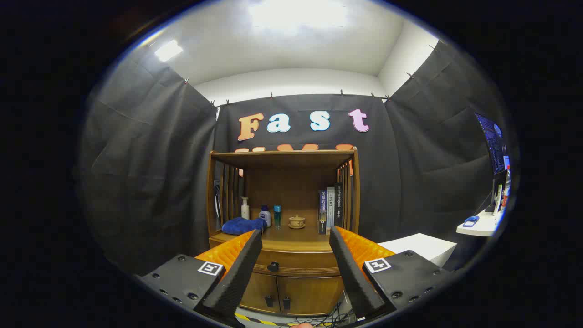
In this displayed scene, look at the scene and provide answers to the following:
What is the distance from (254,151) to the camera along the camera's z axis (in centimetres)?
135.2

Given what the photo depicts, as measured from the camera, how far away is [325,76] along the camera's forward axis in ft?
6.294

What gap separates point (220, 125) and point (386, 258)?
1.807 meters

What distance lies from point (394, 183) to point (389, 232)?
538 mm

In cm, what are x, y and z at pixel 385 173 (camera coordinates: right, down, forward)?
(84.2, 3.2, 121.5)

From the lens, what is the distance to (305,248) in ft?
1.527

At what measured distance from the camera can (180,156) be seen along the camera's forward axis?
963 mm

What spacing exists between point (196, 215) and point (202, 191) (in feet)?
0.902

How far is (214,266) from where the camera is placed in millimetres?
62

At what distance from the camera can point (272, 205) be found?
83.3cm

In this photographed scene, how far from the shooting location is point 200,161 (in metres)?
1.209

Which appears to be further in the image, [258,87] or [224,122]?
[258,87]

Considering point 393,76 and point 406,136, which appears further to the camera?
point 393,76

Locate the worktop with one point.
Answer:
[292, 238]

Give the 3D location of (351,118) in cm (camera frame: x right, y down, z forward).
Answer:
(57.9, -61.4, 136.9)

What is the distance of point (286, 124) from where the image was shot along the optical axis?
138.4cm

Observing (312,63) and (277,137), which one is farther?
(312,63)

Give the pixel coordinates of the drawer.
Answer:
[292,263]

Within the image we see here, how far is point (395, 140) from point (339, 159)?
1.150 meters
